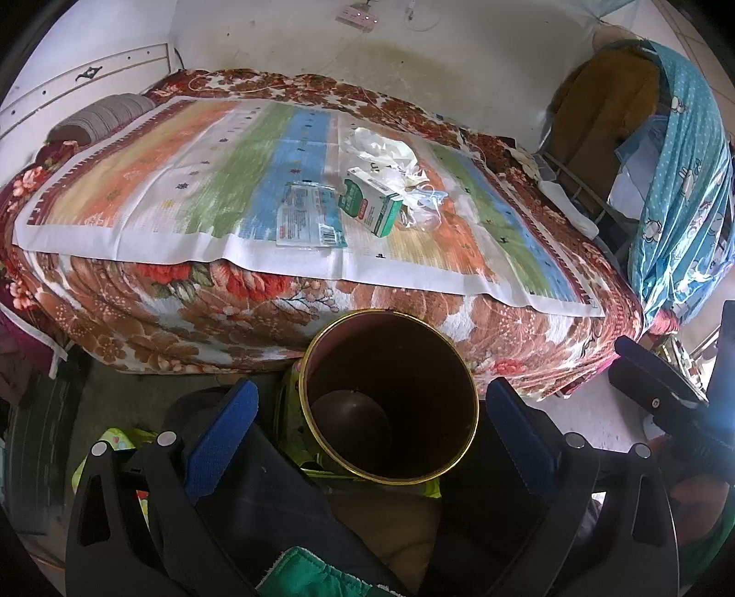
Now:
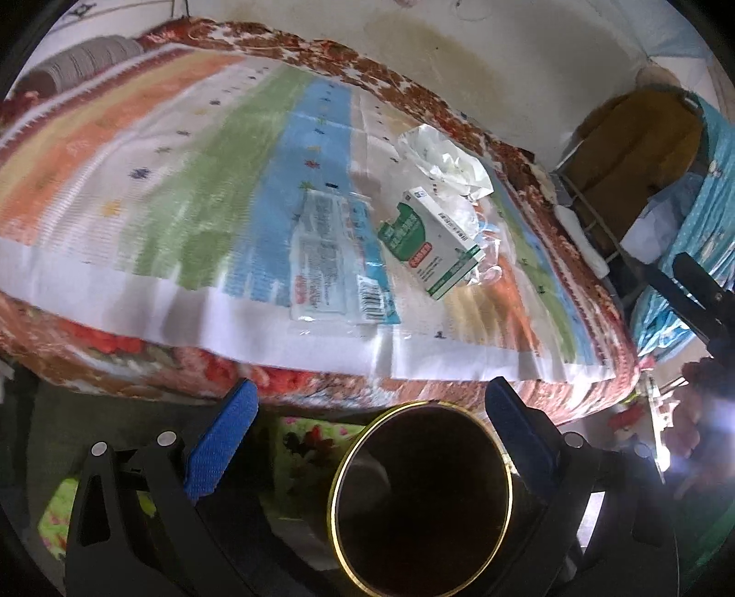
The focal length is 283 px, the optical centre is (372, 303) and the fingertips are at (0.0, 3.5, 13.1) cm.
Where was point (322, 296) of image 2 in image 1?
[295, 234]
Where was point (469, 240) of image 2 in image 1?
[390, 191]
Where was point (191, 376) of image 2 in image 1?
[219, 291]
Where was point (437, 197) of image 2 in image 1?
[373, 172]
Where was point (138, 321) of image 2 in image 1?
[188, 255]
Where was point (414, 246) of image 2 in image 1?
[358, 204]
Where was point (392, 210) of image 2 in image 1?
[343, 186]
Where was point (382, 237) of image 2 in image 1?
[341, 205]
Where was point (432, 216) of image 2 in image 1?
[363, 181]
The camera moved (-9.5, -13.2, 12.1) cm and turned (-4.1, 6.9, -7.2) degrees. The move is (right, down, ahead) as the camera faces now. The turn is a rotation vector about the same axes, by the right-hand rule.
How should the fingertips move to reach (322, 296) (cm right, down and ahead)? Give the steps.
In image 1: (295, 234)
Lens distortion: small
Without the rotation = (295, 234) rotated by (4.1, -6.9, 7.2) degrees = (266, 197)
Parallax in y = 197 - 296 = -99 px
Pixels from centre = 197 - 303 = -106 px
Depth = (focal length * move down - pixels from centre * move ahead) / parallax = (283 * (-13.2) - (-106) * 12.1) / (-99) = (-3735.6 - (-1282.6)) / (-99) = -2453 / (-99) = 24.8 cm
Right of the camera = (x - centre x) * depth / focal length = (322 - 372) * 24.8 / 283 = -4.4 cm
Down from the camera = (y - centre y) * depth / focal length = (296 - 303) * 24.8 / 283 = -0.6 cm
From the fingertips = (right, down, depth) - fingertips = (-4.4, -0.6, 24.8) - (0.0, 3.5, 13.1) = (-4.4, -4.1, 11.7) cm
Between the fingers? no
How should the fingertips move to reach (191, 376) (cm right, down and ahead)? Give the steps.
In image 1: (219, 291)
Lens distortion: too large to triangulate
Estimated depth: about 20.4 cm
Right of the camera: about -15.8 cm
Down from the camera: about 6.3 cm
From the fingertips = (right, down, depth) - fingertips = (-15.8, 6.3, 20.4) - (0.0, 3.5, 13.1) = (-15.8, 2.8, 7.3) cm
Between the fingers? no
